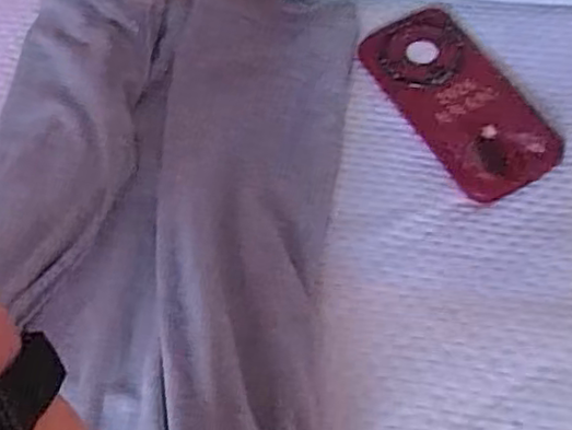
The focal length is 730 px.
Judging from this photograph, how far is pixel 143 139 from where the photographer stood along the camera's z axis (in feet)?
1.733

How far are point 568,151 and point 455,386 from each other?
20.3cm

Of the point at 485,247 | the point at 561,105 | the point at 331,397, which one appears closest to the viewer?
the point at 331,397

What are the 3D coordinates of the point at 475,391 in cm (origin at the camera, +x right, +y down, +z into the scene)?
(11.4, 10.6, 44.0)

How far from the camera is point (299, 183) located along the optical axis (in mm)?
522

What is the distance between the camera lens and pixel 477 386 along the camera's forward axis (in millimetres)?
442

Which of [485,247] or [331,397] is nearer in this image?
[331,397]

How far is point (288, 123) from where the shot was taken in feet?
1.806

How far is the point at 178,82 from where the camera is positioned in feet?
1.821

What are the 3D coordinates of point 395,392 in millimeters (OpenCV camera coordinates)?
(66, 107, 441)

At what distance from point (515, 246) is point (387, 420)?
0.499 ft

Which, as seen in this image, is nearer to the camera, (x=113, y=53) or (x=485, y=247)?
(x=485, y=247)

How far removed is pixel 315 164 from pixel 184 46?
0.468ft

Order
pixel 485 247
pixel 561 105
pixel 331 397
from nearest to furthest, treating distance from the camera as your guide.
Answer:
pixel 331 397 → pixel 485 247 → pixel 561 105

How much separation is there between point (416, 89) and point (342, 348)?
0.717 ft

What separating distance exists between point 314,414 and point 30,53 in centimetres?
35.5

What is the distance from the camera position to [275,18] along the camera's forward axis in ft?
1.939

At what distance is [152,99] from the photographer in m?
0.547

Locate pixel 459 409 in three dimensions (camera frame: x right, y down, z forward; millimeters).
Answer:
(104, 116, 435)

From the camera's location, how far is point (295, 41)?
0.580 metres

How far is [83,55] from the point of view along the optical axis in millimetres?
563

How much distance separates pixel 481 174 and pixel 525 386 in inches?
6.18

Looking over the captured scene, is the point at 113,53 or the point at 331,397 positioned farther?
the point at 113,53
